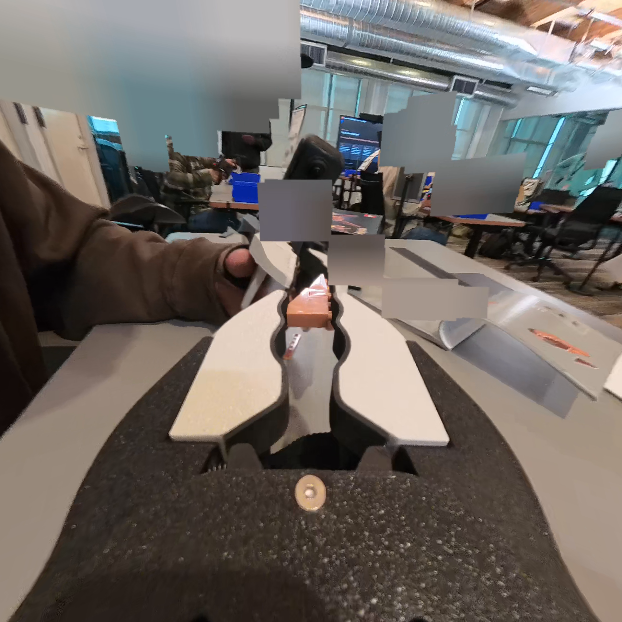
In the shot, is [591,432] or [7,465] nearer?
[7,465]

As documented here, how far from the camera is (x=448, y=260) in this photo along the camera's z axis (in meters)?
0.664

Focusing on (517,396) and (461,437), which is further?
(517,396)

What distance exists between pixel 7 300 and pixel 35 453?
13.8 cm

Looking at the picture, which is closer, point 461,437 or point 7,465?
point 461,437

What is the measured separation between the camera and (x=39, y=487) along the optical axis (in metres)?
0.161

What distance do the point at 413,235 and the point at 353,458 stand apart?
2470 millimetres

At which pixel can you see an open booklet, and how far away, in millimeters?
[525, 317], 292 millimeters

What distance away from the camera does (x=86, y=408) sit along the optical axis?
0.690ft

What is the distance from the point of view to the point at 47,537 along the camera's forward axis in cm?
14.2

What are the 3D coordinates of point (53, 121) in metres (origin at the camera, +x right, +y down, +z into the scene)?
(-2.513, -1.847, 2.545)

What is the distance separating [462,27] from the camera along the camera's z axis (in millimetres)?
3812

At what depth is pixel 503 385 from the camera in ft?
0.920

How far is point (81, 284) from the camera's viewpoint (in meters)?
0.294

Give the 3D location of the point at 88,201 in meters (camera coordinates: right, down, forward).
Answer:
(-2.666, -1.307, 3.129)

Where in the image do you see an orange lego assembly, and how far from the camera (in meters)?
[308,313], 0.120 meters

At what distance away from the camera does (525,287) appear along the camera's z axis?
21.54 inches

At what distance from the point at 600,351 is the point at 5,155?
603 mm
